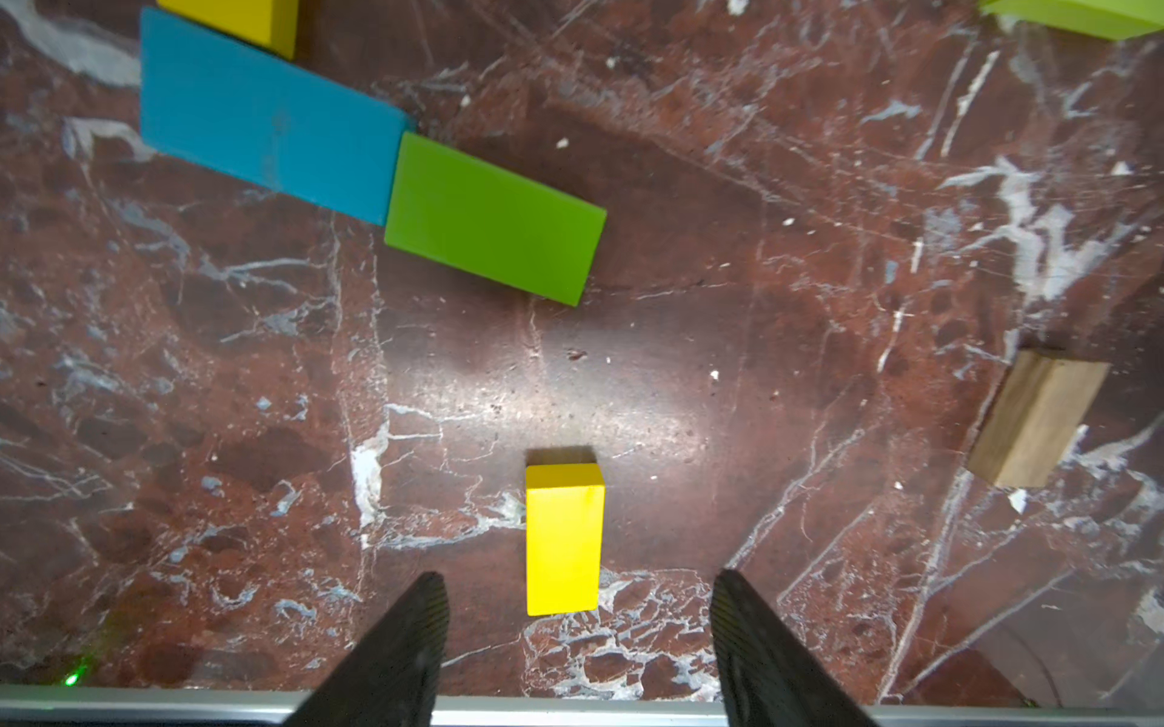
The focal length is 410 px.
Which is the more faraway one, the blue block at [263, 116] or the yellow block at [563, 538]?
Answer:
The yellow block
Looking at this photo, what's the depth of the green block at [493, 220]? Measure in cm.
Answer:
12.1 centimetres
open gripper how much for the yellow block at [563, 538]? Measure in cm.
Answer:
2.9 centimetres
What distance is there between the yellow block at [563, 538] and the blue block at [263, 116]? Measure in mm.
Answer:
156 millimetres
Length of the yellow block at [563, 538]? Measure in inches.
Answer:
2.5 inches
